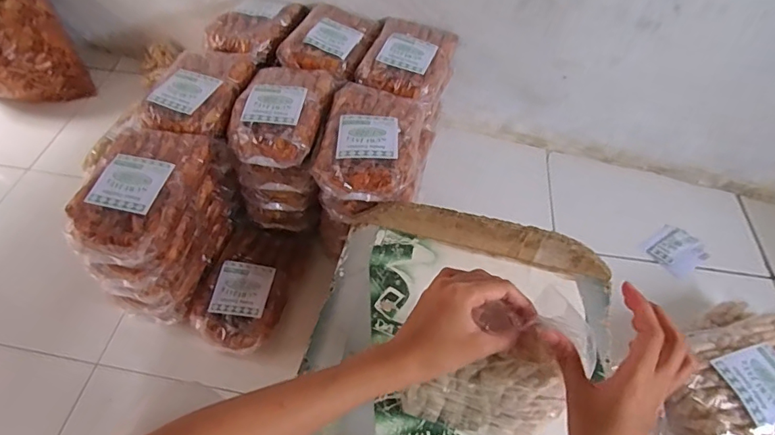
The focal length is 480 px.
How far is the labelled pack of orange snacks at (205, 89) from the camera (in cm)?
88.4
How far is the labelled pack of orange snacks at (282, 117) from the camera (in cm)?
85.4
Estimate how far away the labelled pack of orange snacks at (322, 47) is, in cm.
98.4
